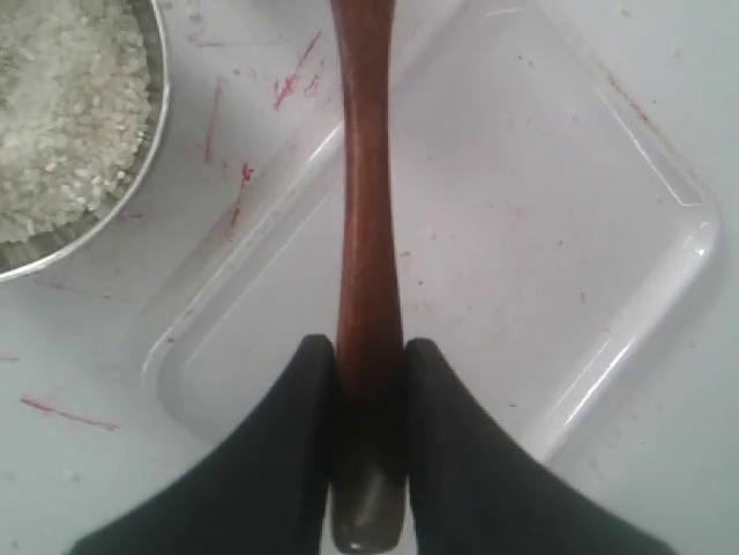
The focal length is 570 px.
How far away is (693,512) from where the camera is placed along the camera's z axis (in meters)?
0.325

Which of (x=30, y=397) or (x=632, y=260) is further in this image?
(x=632, y=260)

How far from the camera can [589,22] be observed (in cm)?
29.1

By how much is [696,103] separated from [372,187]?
27.7 centimetres

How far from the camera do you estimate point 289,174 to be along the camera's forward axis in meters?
0.259

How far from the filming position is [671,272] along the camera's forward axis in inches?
12.28

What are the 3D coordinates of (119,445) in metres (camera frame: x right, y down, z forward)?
(-0.109, 0.085, 0.252)

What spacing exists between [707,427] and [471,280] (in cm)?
16.7

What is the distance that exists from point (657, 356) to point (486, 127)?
6.23 inches

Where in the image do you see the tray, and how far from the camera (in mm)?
(520,232), 290 mm

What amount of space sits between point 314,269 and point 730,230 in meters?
0.234

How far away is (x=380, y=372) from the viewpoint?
105mm

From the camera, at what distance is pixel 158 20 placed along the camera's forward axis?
0.186 meters

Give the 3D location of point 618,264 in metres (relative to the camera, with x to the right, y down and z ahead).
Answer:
(0.133, 0.006, 0.305)

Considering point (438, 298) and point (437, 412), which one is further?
point (438, 298)

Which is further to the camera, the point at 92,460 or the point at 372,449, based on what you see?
the point at 92,460

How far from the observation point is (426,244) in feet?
0.912

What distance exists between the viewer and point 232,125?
0.827 feet
